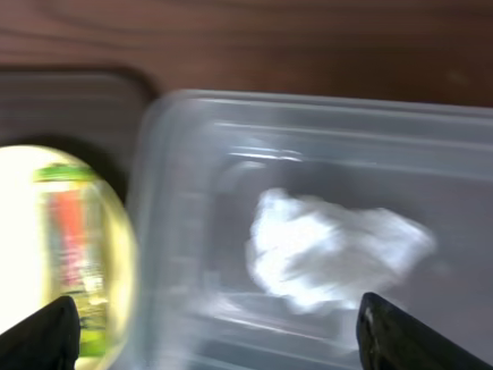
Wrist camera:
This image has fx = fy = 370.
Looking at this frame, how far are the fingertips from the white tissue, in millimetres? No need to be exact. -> 146 millimetres.
